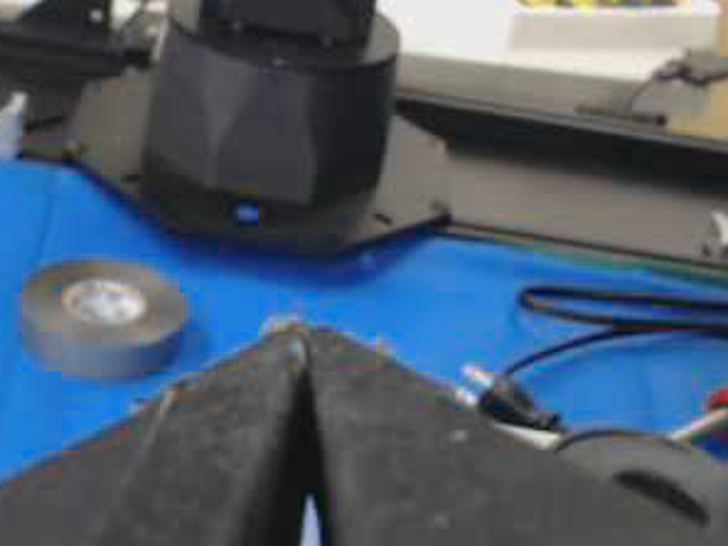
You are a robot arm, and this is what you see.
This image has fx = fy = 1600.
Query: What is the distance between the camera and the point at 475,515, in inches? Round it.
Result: The depth is 4 in.
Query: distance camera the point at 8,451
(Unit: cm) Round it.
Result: 61 cm.
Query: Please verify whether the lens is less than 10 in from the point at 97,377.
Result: no
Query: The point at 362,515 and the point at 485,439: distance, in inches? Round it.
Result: They're about 1 in apart.
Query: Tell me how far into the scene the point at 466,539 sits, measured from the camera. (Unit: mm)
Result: 97 mm or so.
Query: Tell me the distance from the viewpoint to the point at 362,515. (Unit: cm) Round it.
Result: The depth is 10 cm.
